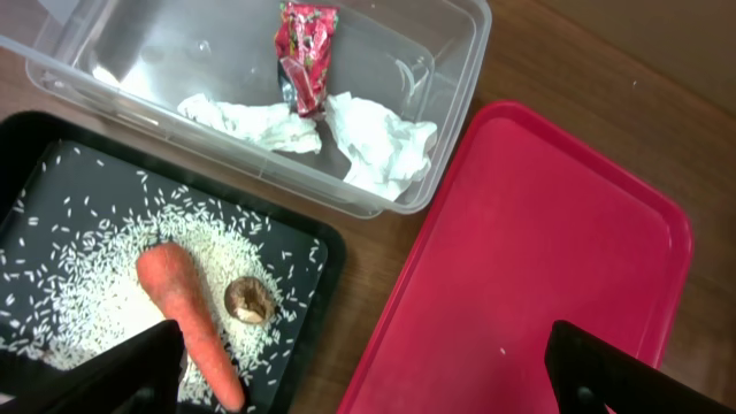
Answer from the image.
need to line the fingers up with the black tray seen at (39, 137), which way, left or right?
left
Which side of the fingers is the carrot seen at (167, 271) on, and how far over? Answer in millimetres.
150 to the left
What's the approach distance from the fingertips to the carrot seen at (167, 271)? Answer in millimetres. Leave out the unit.
157
